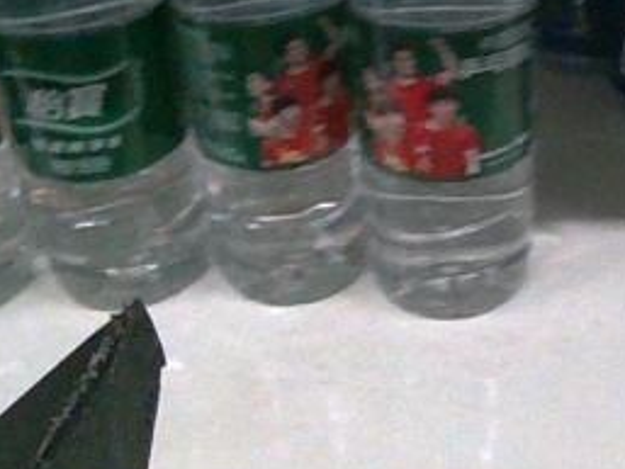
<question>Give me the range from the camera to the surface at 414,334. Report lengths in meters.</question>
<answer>approximately 0.361 m</answer>
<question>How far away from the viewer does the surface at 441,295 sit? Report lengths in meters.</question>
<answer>approximately 0.359 m</answer>
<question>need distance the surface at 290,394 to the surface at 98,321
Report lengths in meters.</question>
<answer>approximately 0.086 m</answer>
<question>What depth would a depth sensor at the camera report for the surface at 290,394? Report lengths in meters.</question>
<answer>approximately 0.344 m</answer>
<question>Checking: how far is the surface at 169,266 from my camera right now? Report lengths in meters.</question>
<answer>approximately 0.385 m</answer>
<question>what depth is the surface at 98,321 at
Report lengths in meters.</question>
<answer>approximately 0.387 m</answer>
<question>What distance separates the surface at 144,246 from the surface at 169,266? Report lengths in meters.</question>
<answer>approximately 0.015 m</answer>
